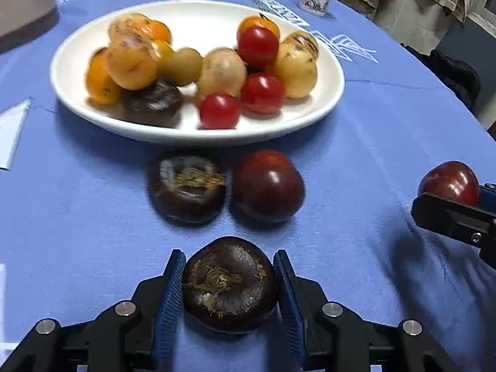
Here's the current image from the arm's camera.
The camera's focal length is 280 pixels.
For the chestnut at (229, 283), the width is 39 millimeters.
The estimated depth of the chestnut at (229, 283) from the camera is 102 millimeters.
